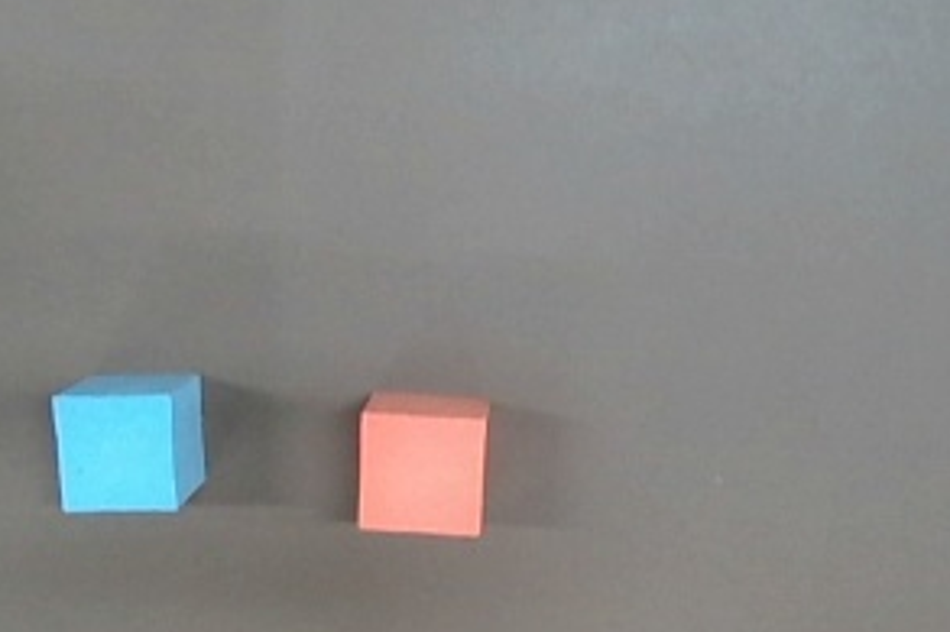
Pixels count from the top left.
Question: Is the width of the blue block at (x=124, y=426) above 90 millimeters? (Y/N)
Answer: N.

Question: I need the actual distance from the blue block at (x=124, y=426) to the orange cube at (x=419, y=442), not the on-screen one. I need it in mm. No need to be exact.
Answer: approx 145 millimeters

